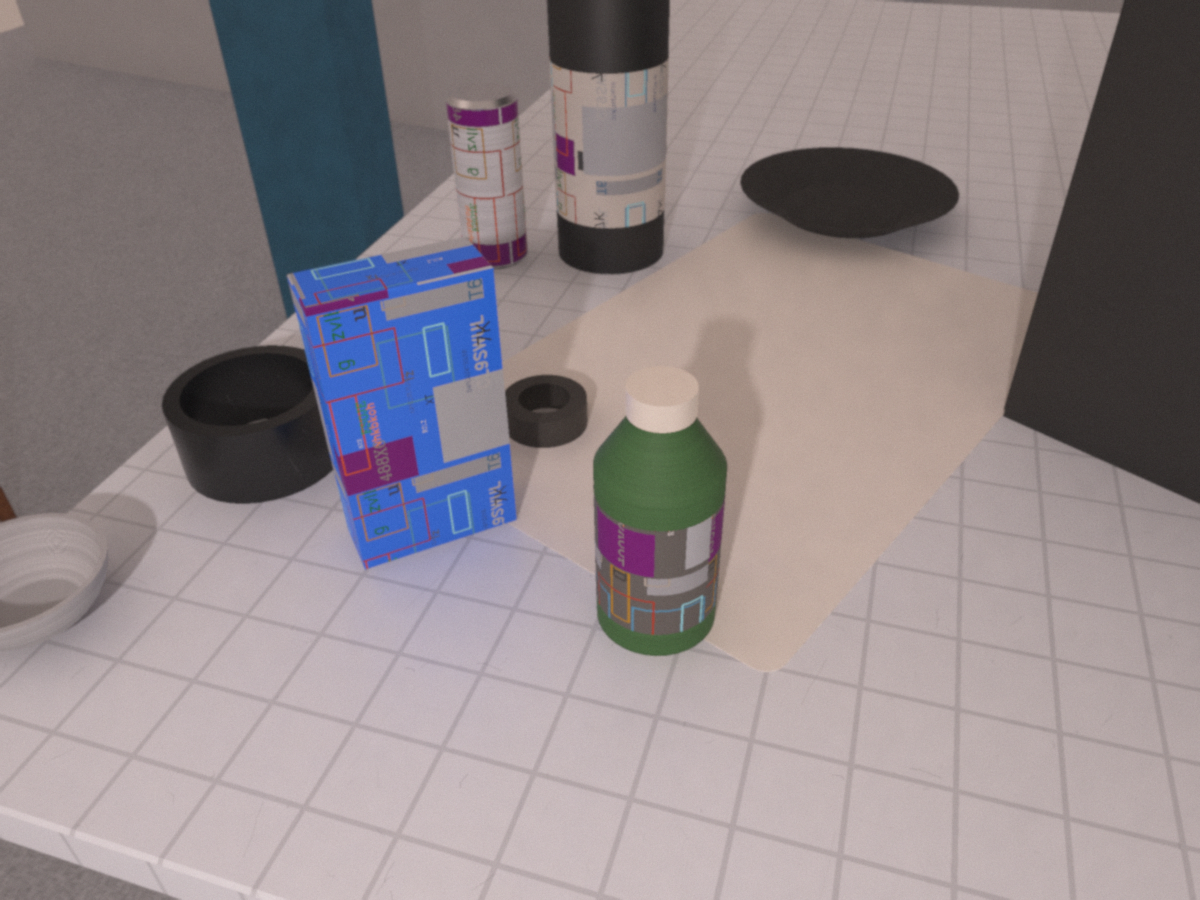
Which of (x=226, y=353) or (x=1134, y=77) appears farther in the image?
(x=226, y=353)

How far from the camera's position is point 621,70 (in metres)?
0.664

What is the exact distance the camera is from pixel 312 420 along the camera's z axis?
21.10 inches

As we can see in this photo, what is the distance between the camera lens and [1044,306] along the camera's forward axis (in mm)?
545

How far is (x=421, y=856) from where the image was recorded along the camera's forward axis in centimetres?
37.1

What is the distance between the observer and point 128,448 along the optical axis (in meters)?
2.079

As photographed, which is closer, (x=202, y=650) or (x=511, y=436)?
(x=202, y=650)

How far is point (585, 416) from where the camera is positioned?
0.587 meters

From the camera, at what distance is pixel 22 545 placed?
0.490 m

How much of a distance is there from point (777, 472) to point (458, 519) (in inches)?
7.38

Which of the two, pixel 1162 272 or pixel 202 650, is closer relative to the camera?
pixel 202 650

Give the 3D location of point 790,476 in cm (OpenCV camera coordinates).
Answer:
(11.1, 1.5, 55.3)

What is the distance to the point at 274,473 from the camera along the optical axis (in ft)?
1.753

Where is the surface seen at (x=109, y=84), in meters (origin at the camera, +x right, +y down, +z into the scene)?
(-2.183, -1.626, 4.230)

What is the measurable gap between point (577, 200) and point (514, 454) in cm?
25.2

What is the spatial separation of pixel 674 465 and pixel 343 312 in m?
0.158

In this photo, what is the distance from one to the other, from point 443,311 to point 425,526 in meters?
0.124
